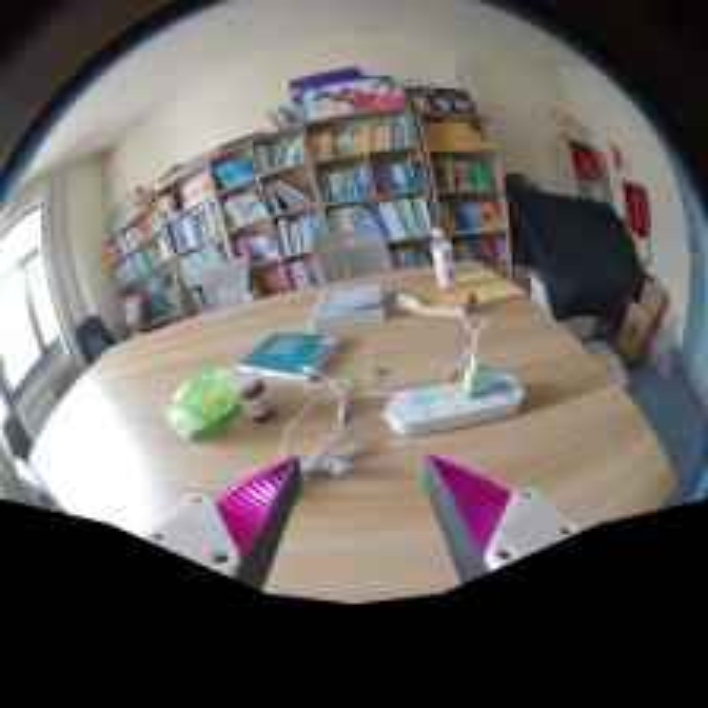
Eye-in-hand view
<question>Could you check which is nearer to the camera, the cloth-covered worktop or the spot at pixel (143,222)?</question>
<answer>I can't find the cloth-covered worktop in this picture.</answer>
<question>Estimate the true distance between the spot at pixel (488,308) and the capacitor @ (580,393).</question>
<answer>I don't see the capacitor anywhere in the frame.</answer>
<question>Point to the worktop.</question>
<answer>(349,475)</answer>
